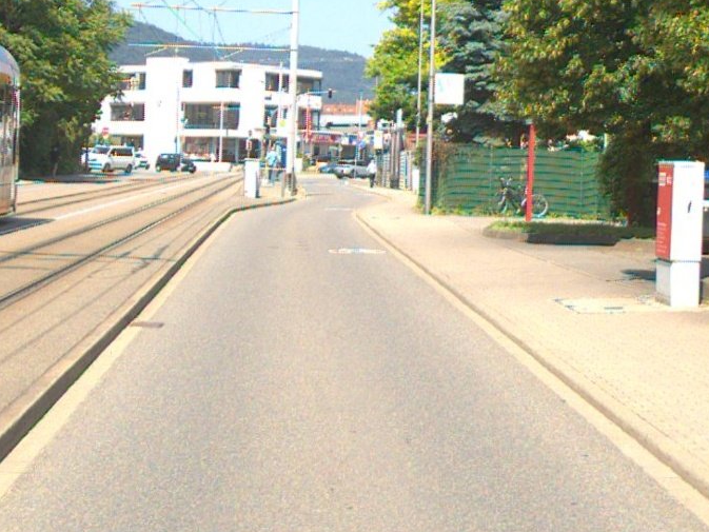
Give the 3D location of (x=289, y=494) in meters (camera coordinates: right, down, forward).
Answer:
(-0.30, 1.01, 7.92)

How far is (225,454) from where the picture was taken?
29.7 ft

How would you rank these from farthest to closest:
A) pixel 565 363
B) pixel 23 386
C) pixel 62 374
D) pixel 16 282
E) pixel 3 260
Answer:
pixel 3 260, pixel 16 282, pixel 565 363, pixel 62 374, pixel 23 386

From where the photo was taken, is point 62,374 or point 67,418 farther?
point 62,374

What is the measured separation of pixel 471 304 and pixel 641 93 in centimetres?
1240

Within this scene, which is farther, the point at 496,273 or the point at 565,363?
the point at 496,273

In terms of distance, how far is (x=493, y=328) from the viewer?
16.1 meters

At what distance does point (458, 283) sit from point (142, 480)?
41.9 feet

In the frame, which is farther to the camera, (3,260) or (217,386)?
(3,260)

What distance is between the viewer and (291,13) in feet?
236

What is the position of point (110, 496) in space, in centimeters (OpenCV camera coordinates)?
(-113, 101, 788)

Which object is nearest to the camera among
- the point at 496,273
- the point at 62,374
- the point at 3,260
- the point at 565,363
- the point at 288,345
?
the point at 62,374

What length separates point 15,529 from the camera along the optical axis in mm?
7201

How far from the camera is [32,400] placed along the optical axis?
9932 millimetres

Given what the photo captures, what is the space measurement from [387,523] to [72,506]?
1.44 m

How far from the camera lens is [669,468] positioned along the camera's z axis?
8903mm

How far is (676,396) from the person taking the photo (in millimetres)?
11262

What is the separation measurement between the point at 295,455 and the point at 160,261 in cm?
1431

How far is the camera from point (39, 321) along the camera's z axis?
47.5ft

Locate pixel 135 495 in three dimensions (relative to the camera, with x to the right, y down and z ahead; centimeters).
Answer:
(-100, 100, 786)

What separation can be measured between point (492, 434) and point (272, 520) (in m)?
2.84

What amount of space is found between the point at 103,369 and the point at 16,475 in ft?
13.7

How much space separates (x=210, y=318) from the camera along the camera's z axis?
1673 cm
